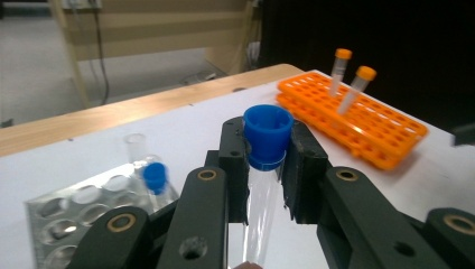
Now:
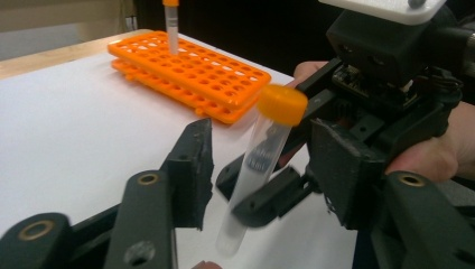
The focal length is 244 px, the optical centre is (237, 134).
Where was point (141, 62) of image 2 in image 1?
[307, 101]
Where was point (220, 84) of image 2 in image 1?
[379, 131]
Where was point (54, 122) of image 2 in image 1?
hidden
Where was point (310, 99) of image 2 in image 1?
out of view
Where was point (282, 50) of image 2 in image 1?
[408, 91]
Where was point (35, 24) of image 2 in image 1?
[182, 46]
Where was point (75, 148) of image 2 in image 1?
hidden
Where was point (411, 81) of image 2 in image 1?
out of view
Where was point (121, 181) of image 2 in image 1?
hidden
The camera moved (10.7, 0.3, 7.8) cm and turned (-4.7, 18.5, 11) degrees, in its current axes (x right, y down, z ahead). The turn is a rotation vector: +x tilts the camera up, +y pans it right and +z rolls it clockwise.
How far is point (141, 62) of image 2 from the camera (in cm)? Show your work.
In image 1: (307, 101)
Lens distortion: small
With the camera's turn undone = (307, 101) rotated by (4.7, -18.5, -11) degrees = (218, 77)
Disparity in x = 218 - 141 = 77 px
Pixels from centre = 218 - 237 = -19 px
Depth = (focal length * move right - pixels from centre * move ahead) / disparity = (244 * 10.7 - (-19) * 7.8) / 77 = (2610.8 - (-148.2)) / 77 = 2759 / 77 = 35.8 cm
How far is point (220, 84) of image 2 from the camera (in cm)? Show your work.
In image 1: (379, 131)
Lens distortion: small
With the camera's turn undone = (379, 131) rotated by (4.7, -18.5, -11) degrees = (284, 95)
Disparity in x = 284 - 220 = 64 px
Pixels from centre = 284 - 237 = 47 px
Depth = (focal length * move right - pixels from centre * move ahead) / disparity = (244 * 10.7 - 47 * 7.8) / 64 = (2610.8 - 366.6) / 64 = 2244.2 / 64 = 35.1 cm
